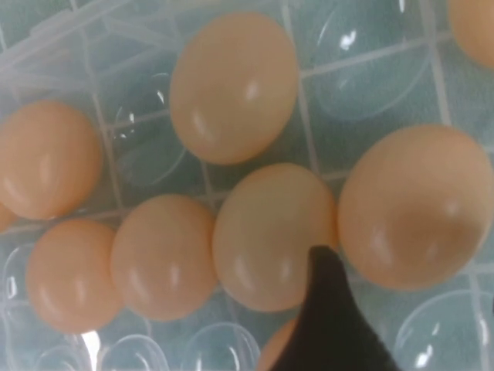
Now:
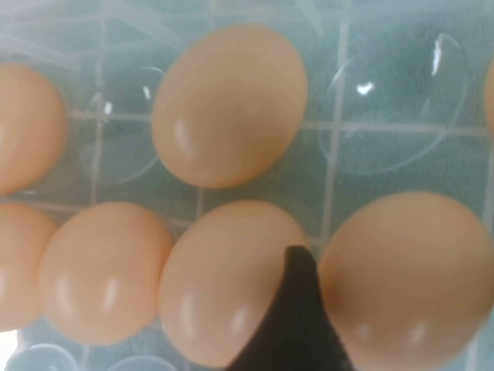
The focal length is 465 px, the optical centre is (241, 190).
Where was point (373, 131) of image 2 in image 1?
[364, 75]
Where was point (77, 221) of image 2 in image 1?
[131, 219]
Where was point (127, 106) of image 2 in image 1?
[146, 112]
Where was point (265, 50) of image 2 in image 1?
[249, 31]
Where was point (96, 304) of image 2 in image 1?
[165, 282]
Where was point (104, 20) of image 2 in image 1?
[107, 43]
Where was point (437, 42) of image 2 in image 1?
out of view
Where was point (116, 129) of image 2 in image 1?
[142, 135]
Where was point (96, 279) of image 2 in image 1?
[159, 261]
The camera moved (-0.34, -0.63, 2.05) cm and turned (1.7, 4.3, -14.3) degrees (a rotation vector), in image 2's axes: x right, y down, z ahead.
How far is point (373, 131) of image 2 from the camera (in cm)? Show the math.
Same point in image 1: (364, 75)
Lens distortion: small
Corrected for the turn = (364, 75) rotated by (-1.7, -4.3, 14.3) degrees = (349, 120)
Shift in x = 349 − 373 = -24 px
Pixels from centre = 349 − 241 = 108 px
Depth = (focal length × move right − pixels from centre × move ahead) ÷ shift = (465 × (-0.34) − 108 × 2.05) ÷ (-24) = (-158.1 − 221.4) ÷ (-24) = -379.5 ÷ (-24) = 15.8 cm
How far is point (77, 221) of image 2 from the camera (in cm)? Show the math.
Same point in image 1: (131, 219)
Lens distortion: small
Corrected for the turn = (131, 219) rotated by (-1.7, -4.3, 14.3) degrees = (88, 200)
Shift in y = 200 − 221 = -21 px
Pixels from centre = 200 − 190 = 10 px
Depth = (focal length × move down − pixels from centre × move ahead) ÷ shift = (465 × (-0.63) − 10 × 2.05) ÷ (-21) = (-292.95 − 20.5) ÷ (-21) = -313.45 ÷ (-21) = 14.9 cm
